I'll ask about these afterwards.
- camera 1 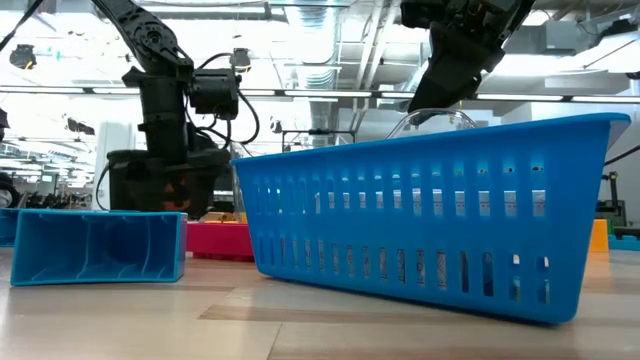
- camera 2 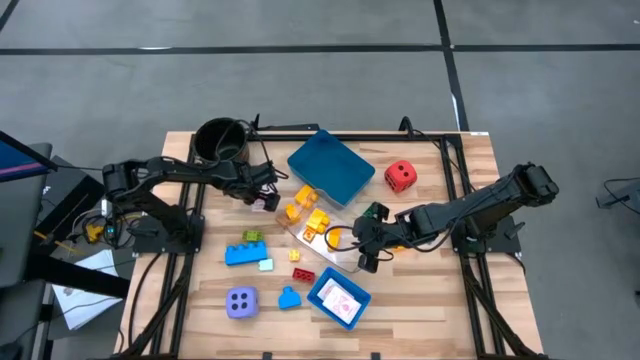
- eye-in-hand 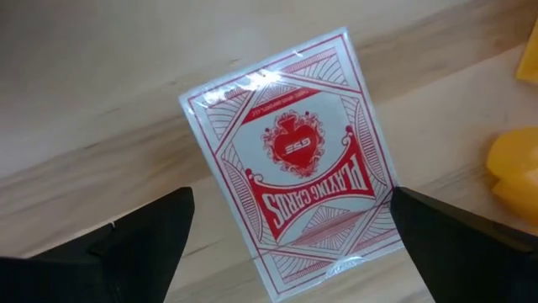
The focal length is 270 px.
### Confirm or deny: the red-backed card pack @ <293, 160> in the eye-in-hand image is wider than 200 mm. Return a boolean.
false

